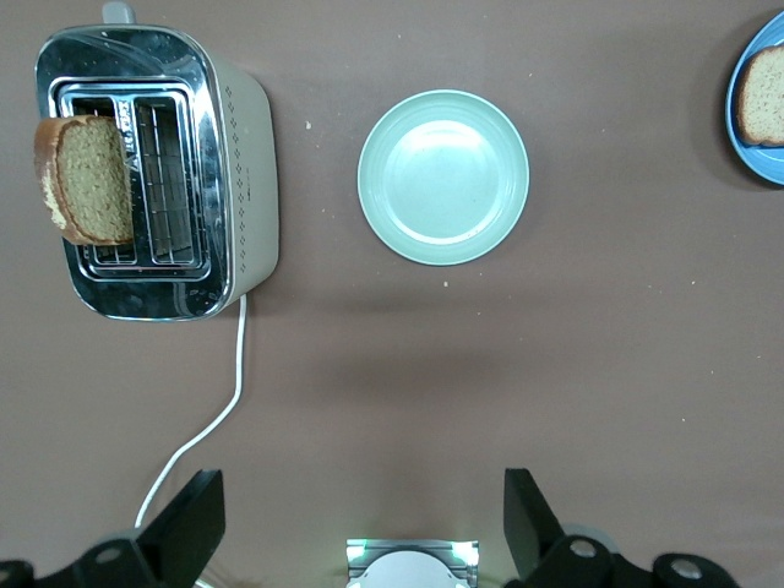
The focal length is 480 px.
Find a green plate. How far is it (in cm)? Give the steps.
Location: (444, 178)
Edges: (443, 90), (443, 266)
Span in pixels = 266 - 90 = 176 px
Real span ≈ 20.1 cm
Distance = focal length * real span / span in pixels = 480 * 20.1 / 176 = 54.8 cm
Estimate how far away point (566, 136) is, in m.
0.561
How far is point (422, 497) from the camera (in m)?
0.686
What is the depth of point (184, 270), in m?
0.422
